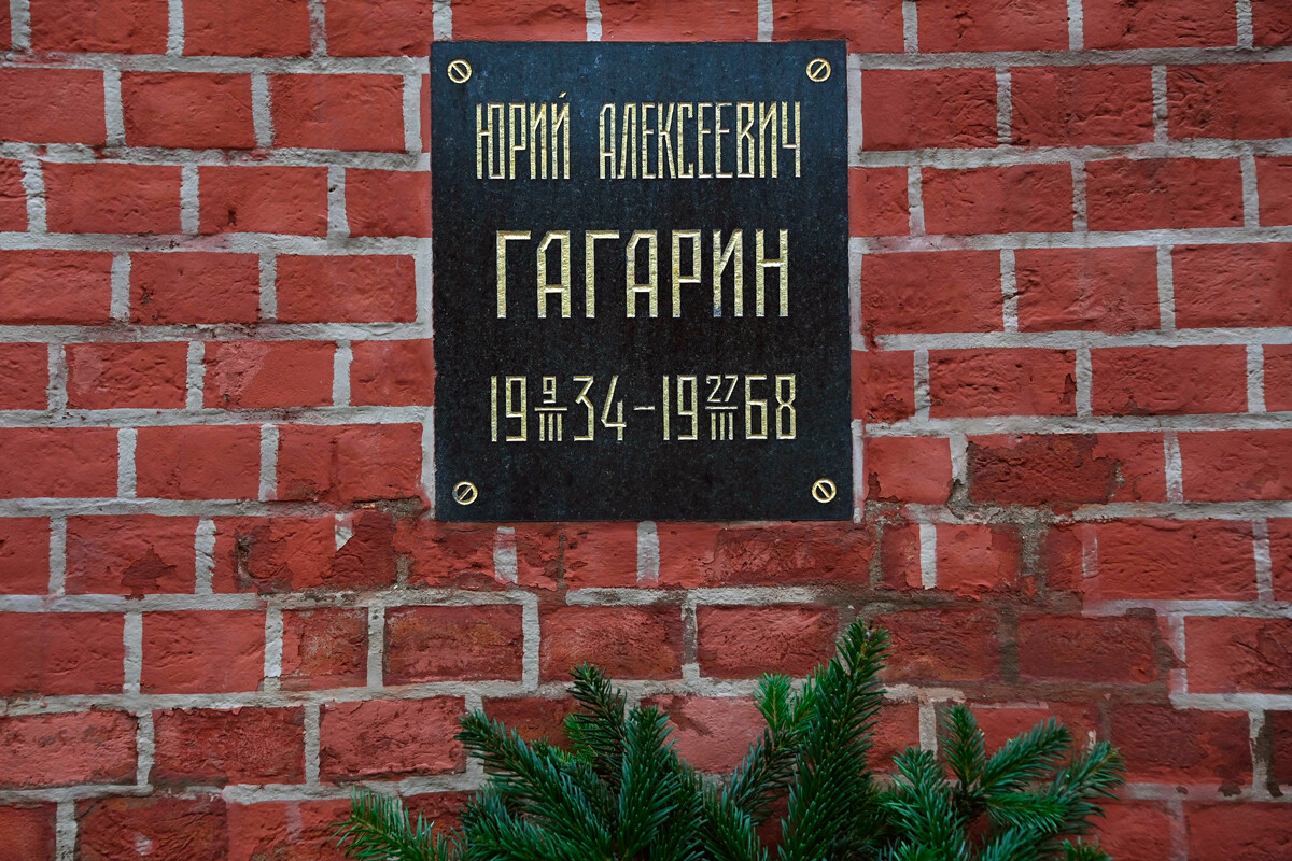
**Tell me if the point at [652, 40] is nearer to the camera than 60 centimetres. Answer yes or no.**
No

**If I'm looking through this camera, how far away is the memorial plaque at [640, 282]? Roughly is fine. Don't use digits.**
One hundred forty-five centimetres

**What's the distance between the memorial plaque at [640, 282] and the painted red brick at [1168, 381]? Roughly is fine. Don't use digits.**
Sixty-four centimetres

